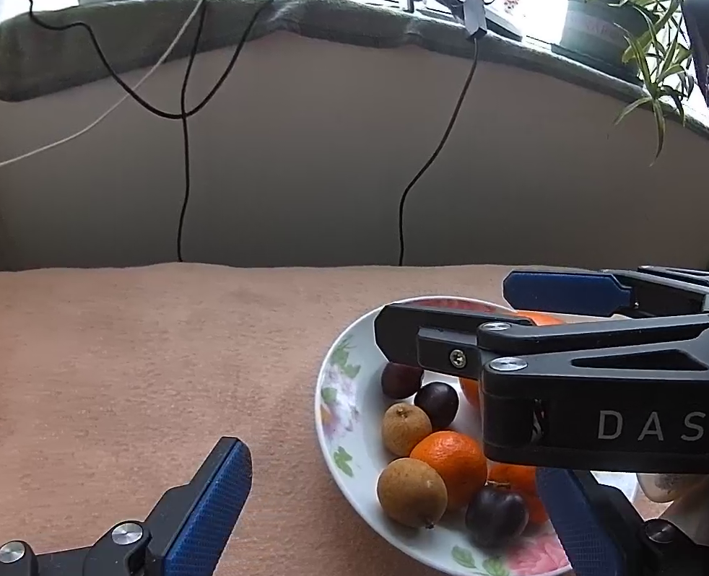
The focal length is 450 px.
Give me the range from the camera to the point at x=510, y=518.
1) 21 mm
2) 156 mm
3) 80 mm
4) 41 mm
2
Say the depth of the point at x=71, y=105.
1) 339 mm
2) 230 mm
1
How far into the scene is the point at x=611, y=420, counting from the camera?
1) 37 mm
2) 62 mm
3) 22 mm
2
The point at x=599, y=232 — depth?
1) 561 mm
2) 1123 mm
1
